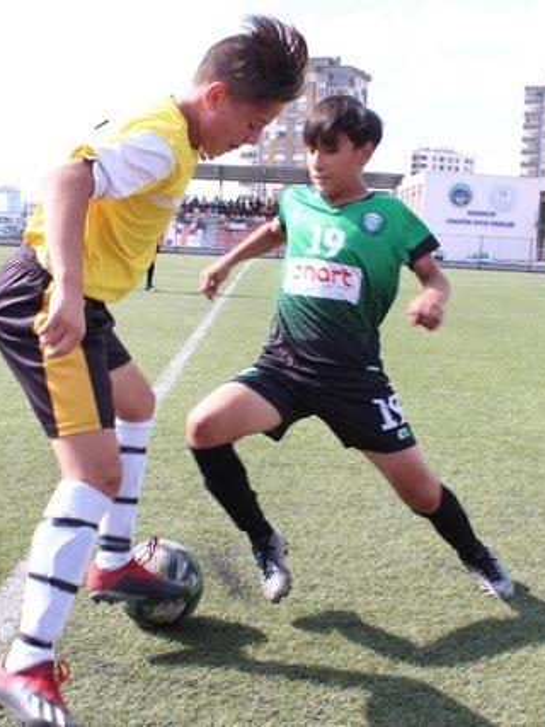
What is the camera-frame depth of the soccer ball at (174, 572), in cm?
314.8
